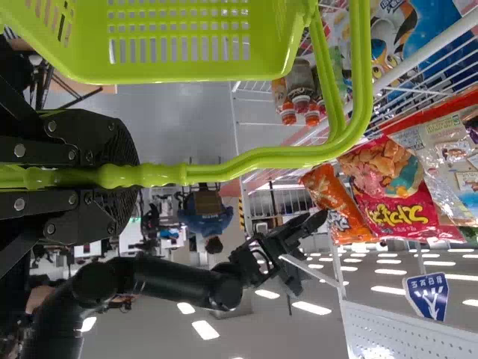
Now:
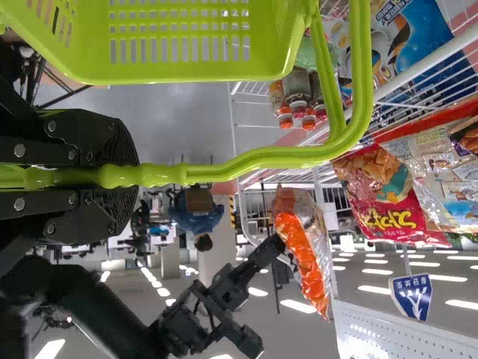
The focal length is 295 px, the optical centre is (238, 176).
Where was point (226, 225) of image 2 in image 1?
[236, 227]
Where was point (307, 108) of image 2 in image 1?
[310, 103]
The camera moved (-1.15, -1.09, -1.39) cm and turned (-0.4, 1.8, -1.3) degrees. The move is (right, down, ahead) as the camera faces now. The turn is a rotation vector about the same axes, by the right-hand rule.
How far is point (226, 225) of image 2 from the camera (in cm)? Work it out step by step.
Match in image 1: (236, 227)
Lens distortion: small
With the camera's turn undone = (236, 227) rotated by (0.4, -1.8, 1.3) degrees = (226, 225)
Shift in x = 226 - 226 = 0 px, too small to triangulate
Estimated depth ≈ 555.5 cm
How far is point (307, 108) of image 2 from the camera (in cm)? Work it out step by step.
Match in image 1: (310, 103)
Lens distortion: small
With the camera's turn undone = (310, 103) rotated by (0.4, -1.8, 1.3) degrees = (302, 103)
Shift in x = 302 - 307 = -5 px, too small to triangulate
Estimated depth ≈ 72.9 cm
